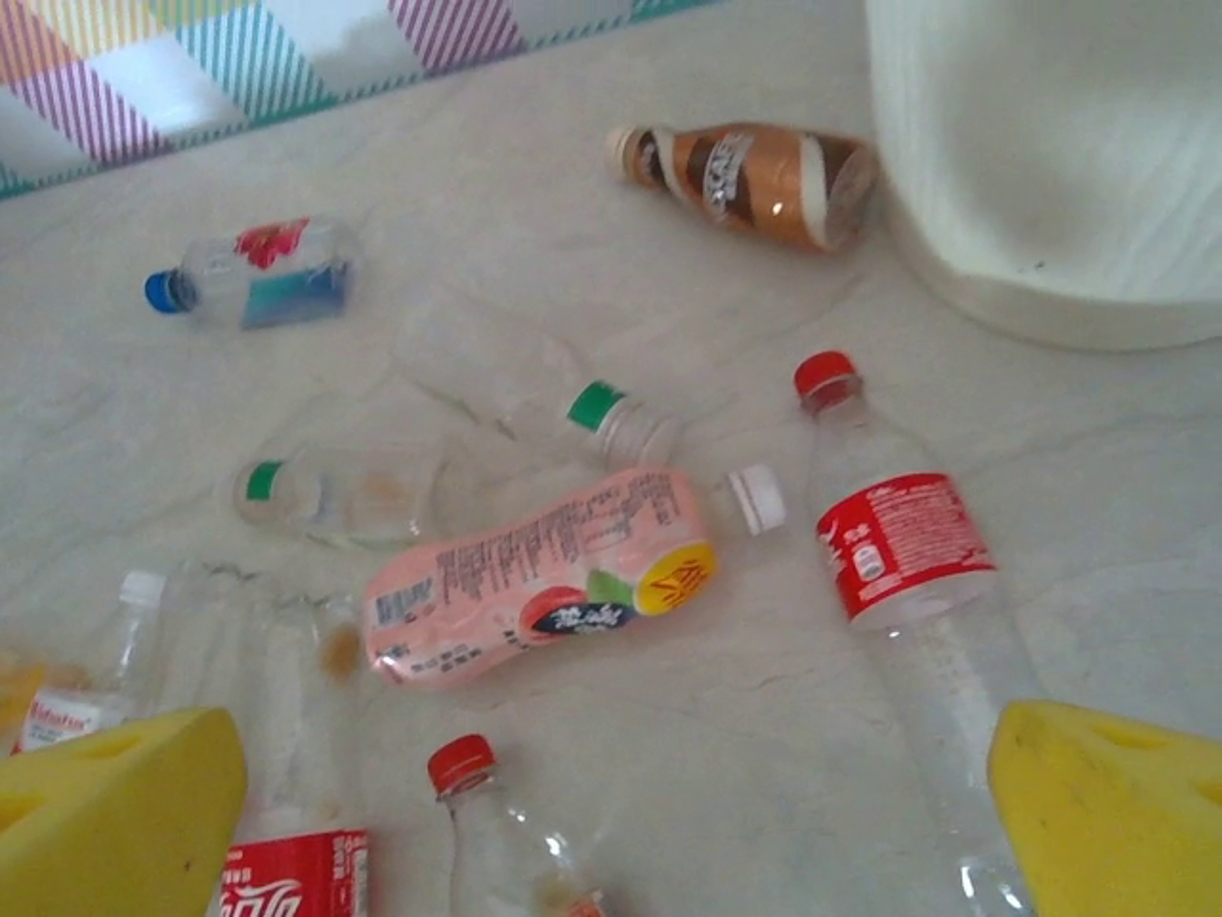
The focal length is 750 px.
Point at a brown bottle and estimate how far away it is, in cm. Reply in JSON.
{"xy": [791, 186], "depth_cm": 37.7}
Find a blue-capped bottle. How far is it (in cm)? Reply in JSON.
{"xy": [287, 272], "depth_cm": 48.7}
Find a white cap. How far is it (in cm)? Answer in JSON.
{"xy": [757, 488], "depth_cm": 33.4}
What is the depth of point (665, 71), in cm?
51.2
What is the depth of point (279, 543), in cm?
46.3
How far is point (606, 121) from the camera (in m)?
0.511
